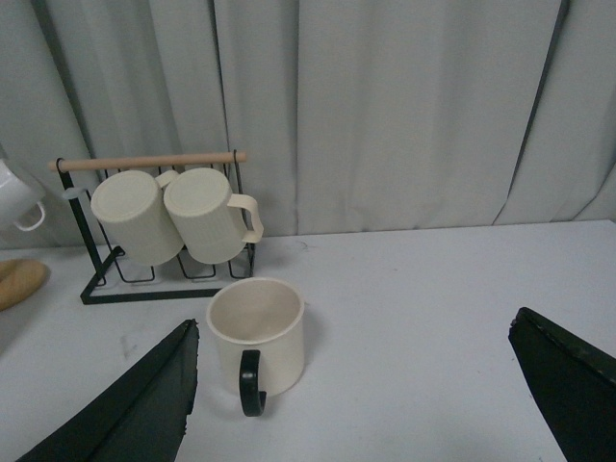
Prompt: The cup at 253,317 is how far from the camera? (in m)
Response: 0.436 m

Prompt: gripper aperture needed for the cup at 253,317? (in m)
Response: 0.083 m

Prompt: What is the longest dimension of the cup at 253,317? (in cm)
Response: 12.0 cm

